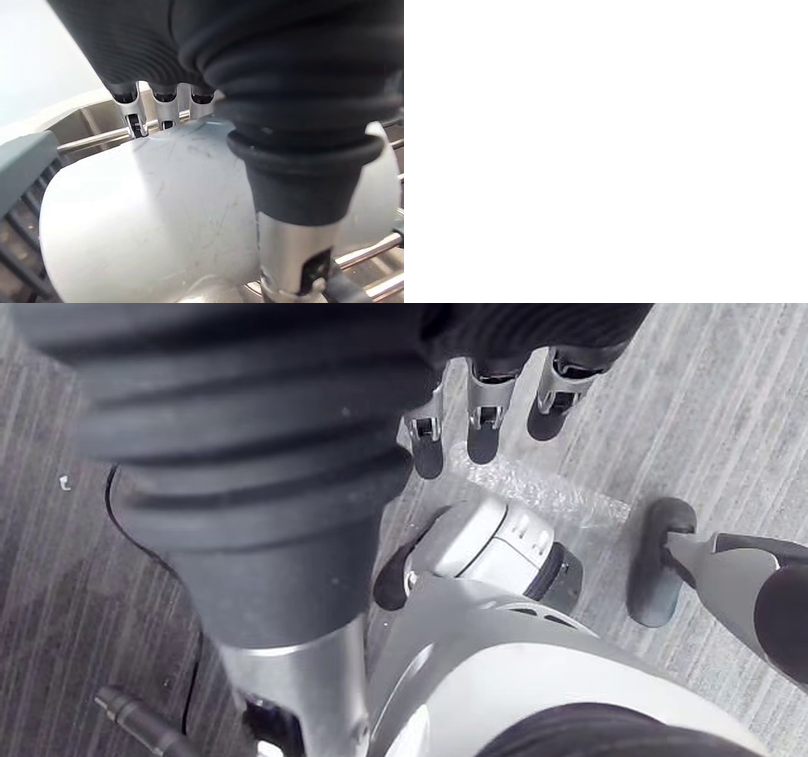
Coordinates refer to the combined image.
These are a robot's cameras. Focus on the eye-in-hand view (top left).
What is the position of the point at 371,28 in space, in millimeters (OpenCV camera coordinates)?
(36, -28, 41)

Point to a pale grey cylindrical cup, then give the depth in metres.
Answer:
[157, 208], 0.077 metres

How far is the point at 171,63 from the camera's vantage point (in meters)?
0.076

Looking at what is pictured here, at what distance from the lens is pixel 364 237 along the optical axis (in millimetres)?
87

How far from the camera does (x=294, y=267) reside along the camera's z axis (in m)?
0.070

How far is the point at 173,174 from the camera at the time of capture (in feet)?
0.266

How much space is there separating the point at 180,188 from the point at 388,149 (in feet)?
0.294

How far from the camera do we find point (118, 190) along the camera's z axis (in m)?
0.081

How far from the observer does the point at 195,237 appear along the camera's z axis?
77 millimetres

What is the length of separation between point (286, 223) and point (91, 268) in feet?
0.249

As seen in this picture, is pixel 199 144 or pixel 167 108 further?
pixel 167 108

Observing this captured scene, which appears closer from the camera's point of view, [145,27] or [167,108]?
[145,27]

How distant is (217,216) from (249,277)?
0.031 m

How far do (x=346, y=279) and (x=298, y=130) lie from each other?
113 millimetres

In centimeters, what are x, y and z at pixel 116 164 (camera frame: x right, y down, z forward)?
(-4.3, 0.4, 8.9)

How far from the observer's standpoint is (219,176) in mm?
78

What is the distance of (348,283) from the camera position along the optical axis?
0.108 meters
